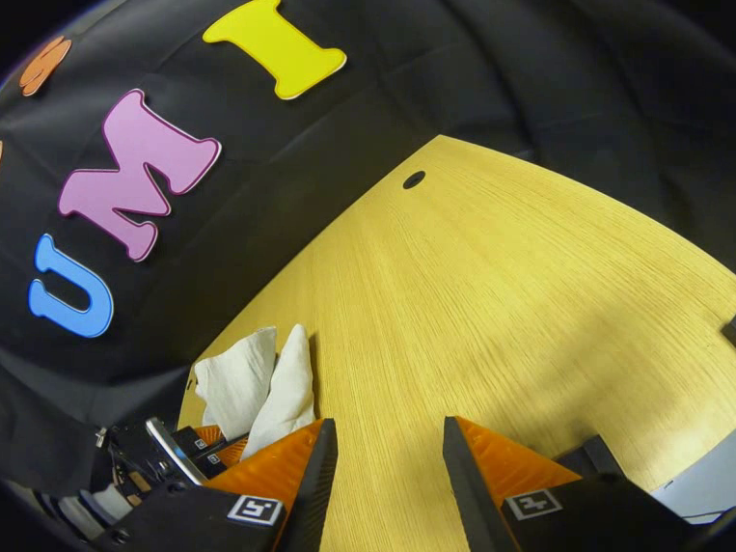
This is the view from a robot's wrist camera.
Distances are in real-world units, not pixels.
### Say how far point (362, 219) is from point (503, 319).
~46.0cm

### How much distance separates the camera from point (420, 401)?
About 27.0cm from the camera.

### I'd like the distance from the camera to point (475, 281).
Depth: 31.9cm.

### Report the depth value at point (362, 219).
About 66.0cm from the camera.

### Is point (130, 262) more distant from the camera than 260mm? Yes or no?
yes

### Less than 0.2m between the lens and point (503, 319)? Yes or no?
no

